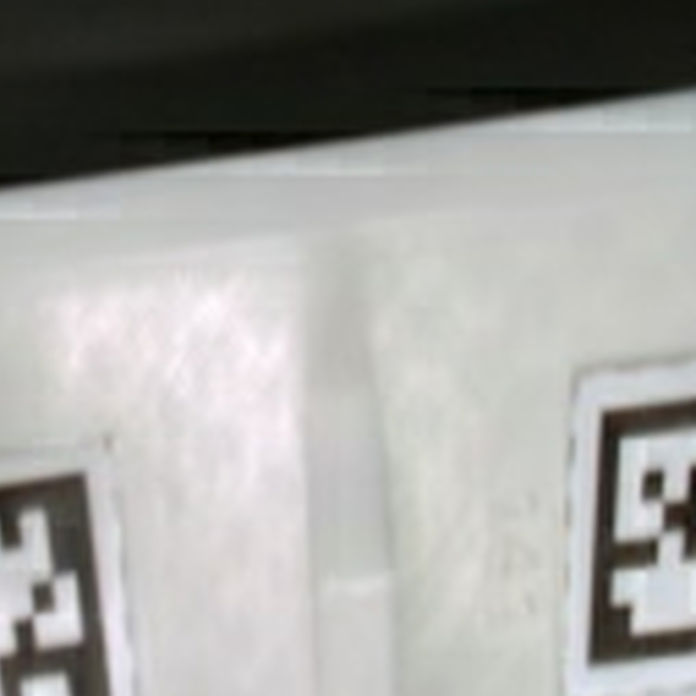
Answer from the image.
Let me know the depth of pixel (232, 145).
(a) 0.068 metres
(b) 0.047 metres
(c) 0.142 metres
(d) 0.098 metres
d
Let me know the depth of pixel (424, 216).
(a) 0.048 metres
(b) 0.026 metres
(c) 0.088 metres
c
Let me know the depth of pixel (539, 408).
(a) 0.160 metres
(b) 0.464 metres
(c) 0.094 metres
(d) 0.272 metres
c
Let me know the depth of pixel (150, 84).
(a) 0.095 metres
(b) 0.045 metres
a
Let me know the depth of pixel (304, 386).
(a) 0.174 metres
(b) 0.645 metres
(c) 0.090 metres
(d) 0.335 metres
c
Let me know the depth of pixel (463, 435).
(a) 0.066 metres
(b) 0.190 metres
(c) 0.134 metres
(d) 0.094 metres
d
